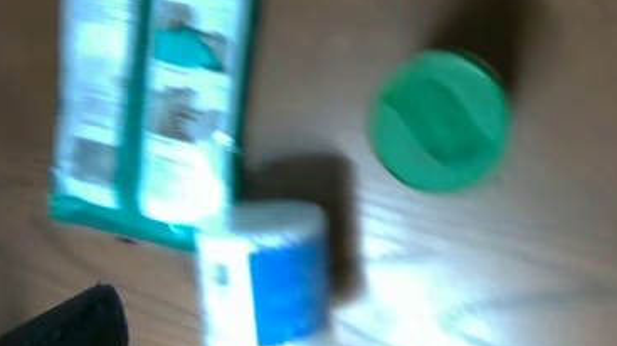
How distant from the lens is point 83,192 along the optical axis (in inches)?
16.10

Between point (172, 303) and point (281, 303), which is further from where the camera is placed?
point (172, 303)

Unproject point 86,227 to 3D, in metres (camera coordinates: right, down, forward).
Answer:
(-0.160, 0.039, 0.434)

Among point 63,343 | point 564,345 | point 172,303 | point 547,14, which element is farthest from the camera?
point 172,303

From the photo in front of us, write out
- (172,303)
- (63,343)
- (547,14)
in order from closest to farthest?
(63,343) < (547,14) < (172,303)

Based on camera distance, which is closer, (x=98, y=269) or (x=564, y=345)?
(x=564, y=345)

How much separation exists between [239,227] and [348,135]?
0.291ft

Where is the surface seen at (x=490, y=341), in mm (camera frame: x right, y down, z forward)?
(118, 109, 347)

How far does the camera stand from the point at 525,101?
12.00 inches

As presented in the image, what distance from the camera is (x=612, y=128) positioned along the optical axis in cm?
29.1

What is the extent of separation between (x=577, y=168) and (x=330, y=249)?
0.545 feet

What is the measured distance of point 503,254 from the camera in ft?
1.084

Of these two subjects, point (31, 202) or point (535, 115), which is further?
point (31, 202)

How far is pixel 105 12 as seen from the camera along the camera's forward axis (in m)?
0.373

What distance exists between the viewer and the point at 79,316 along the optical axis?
0.298ft

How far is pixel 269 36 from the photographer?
350 mm

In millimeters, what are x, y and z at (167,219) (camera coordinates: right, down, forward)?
(-93, 30, 391)

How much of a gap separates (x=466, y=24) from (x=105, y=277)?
0.320 meters

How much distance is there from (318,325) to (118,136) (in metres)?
0.184

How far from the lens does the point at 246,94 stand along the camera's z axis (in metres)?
0.364

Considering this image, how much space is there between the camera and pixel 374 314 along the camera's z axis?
0.371 m

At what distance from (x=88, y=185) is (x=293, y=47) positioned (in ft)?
0.577

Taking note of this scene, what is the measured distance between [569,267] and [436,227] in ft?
0.277
